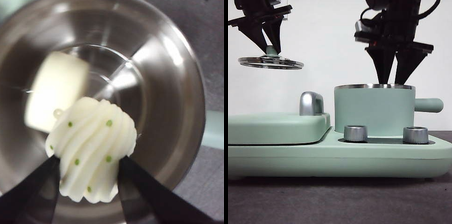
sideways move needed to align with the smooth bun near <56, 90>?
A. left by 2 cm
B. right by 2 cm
A
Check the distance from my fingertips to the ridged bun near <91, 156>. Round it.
2 cm.
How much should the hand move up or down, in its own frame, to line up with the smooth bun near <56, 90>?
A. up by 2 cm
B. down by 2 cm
A
